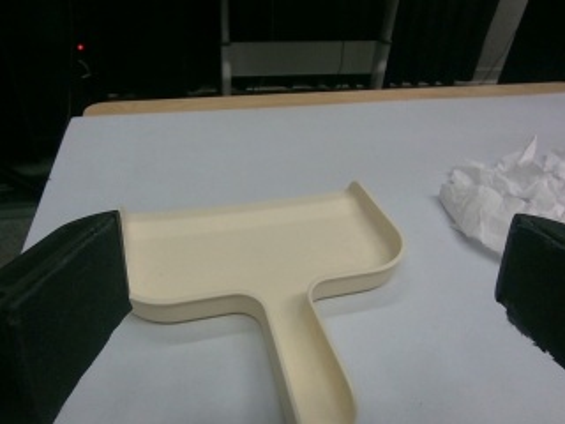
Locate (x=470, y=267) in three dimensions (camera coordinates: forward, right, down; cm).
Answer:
(25.0, 12.2, 3.6)

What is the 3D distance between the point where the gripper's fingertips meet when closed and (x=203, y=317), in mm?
116

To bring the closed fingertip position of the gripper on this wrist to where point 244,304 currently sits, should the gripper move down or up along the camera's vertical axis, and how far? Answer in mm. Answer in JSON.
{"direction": "down", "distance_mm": 42}

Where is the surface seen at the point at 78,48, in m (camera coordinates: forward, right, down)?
(1.736, -0.940, -0.752)

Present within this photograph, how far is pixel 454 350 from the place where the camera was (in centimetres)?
19.9

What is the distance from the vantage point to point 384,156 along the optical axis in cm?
36.9

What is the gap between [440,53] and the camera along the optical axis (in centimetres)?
223.9

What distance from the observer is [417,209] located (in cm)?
30.1

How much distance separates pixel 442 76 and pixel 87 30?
1960 millimetres

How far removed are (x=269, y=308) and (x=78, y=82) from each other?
1.434m

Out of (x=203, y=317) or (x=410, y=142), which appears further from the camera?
(x=410, y=142)

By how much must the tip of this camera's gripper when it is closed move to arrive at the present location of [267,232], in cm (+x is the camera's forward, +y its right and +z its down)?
(15.4, -1.8, 0.7)

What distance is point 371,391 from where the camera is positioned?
179 millimetres

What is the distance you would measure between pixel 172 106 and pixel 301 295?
35.1 cm

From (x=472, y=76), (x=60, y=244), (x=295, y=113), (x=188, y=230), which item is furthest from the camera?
(x=472, y=76)

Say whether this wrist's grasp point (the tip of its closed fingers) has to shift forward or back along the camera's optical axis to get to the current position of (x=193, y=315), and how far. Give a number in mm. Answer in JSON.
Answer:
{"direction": "forward", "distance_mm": 90}

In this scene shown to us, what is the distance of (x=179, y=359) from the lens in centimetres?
18.8

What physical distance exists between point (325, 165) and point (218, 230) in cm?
13.1

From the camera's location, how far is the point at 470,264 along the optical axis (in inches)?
9.98

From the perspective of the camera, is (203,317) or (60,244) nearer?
(60,244)

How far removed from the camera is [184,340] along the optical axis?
19.7 cm

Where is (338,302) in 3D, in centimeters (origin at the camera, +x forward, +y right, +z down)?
(22.0, 3.2, 5.2)

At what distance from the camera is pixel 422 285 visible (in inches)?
9.26

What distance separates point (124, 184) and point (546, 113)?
0.510m

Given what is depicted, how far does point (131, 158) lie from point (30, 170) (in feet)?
3.989

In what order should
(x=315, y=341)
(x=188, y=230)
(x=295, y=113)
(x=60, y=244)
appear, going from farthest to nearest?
(x=295, y=113) → (x=188, y=230) → (x=315, y=341) → (x=60, y=244)

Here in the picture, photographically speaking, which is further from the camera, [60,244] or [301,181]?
[301,181]
